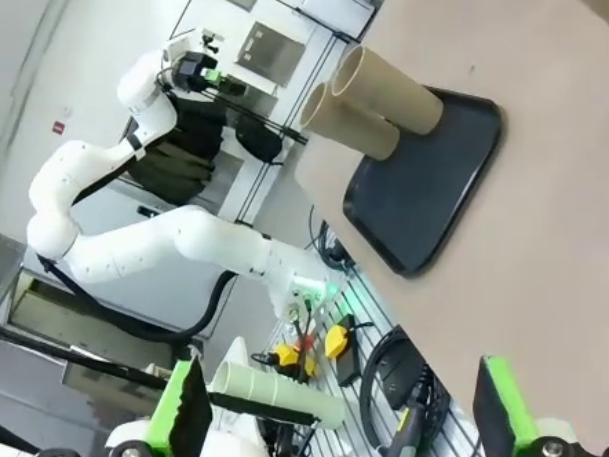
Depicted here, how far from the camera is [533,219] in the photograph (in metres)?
0.486

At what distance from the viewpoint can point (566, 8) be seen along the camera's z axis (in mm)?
542

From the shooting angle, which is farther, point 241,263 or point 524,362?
point 241,263

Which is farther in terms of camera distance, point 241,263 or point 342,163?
point 241,263

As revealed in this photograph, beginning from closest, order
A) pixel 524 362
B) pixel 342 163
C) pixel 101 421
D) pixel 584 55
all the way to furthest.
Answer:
pixel 524 362, pixel 584 55, pixel 342 163, pixel 101 421

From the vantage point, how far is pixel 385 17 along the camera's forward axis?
1.151 m

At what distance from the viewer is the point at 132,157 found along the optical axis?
1.197m

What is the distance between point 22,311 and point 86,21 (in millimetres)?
3174

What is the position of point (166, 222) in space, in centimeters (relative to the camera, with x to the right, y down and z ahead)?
(-30.3, -1.4, 106.3)

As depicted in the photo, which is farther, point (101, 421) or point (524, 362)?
point (101, 421)

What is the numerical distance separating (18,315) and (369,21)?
188.25 inches

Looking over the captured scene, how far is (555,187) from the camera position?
0.471 m

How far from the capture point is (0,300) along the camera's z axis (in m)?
4.216

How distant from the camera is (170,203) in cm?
442.5

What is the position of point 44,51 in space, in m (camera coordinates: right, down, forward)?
(-2.336, -1.576, 3.858)

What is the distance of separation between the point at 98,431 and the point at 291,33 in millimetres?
3688

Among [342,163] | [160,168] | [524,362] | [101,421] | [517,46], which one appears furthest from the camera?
[160,168]

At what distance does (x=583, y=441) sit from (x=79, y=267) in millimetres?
1028

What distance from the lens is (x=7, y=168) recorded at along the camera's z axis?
415.2 centimetres

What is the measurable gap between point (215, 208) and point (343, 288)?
3.788 m

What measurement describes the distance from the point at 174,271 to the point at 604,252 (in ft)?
14.677

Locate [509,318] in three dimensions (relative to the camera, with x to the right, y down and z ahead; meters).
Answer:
(0.205, 0.091, 0.466)

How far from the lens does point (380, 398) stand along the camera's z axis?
84.4 centimetres
